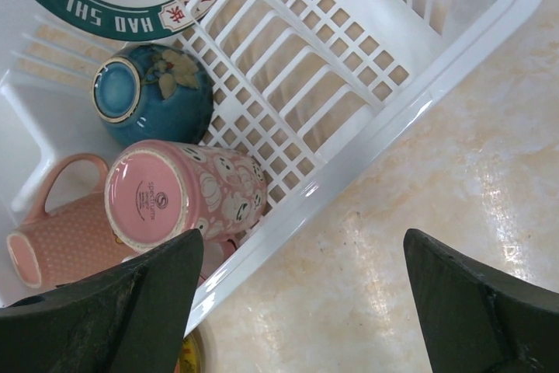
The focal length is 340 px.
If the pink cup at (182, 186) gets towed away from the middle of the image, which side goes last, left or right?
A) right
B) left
A)
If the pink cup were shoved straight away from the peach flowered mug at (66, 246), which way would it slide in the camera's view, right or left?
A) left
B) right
B)
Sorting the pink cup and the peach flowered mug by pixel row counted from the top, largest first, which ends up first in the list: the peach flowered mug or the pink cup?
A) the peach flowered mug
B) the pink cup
A)
